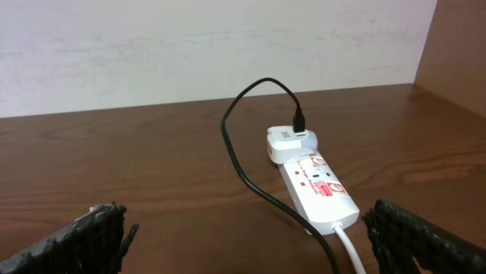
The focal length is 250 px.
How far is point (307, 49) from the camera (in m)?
0.592
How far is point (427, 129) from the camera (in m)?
0.461
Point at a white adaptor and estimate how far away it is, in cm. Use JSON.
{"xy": [324, 205], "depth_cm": 28.1}
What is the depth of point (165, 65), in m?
0.568
